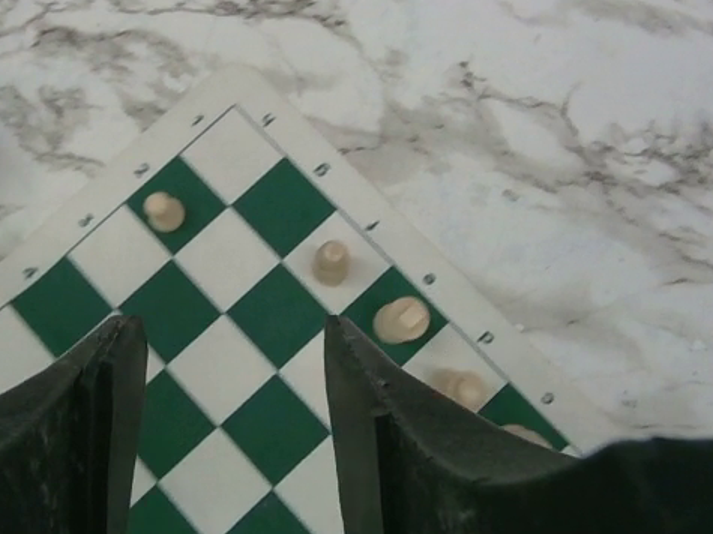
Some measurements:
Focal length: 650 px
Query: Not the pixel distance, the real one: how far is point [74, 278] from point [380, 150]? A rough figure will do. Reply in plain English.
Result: The real-world distance between point [74, 278] and point [380, 150] is approximately 162 mm.
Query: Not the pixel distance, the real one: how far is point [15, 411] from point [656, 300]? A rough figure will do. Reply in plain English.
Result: The real-world distance between point [15, 411] and point [656, 300] is approximately 301 mm.
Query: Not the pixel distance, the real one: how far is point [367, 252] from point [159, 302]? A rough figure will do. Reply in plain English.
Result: The real-world distance between point [367, 252] and point [159, 302] is approximately 102 mm.
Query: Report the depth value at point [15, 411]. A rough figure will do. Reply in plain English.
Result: From the viewpoint of this photo, point [15, 411] is 84 mm away.
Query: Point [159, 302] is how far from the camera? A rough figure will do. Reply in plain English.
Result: From the lens, point [159, 302] is about 303 mm away.
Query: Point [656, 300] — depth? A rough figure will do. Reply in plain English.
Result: The z-distance from the camera to point [656, 300] is 324 mm.
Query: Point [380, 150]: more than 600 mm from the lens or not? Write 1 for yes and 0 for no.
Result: 0
